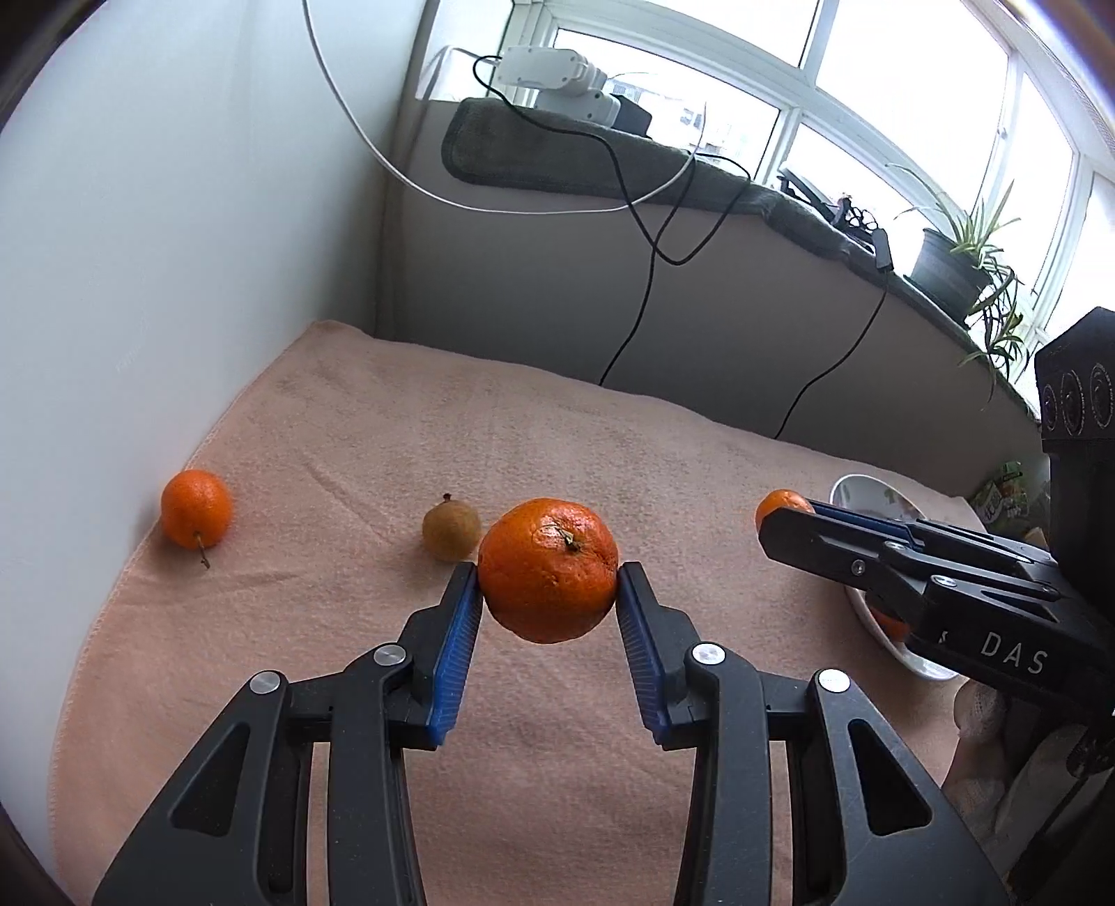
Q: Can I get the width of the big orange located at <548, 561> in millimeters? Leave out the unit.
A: 37
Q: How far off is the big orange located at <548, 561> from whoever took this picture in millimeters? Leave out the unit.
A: 103
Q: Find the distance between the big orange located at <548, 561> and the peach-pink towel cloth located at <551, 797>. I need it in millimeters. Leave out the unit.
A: 100
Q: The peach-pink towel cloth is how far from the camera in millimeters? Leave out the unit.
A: 122
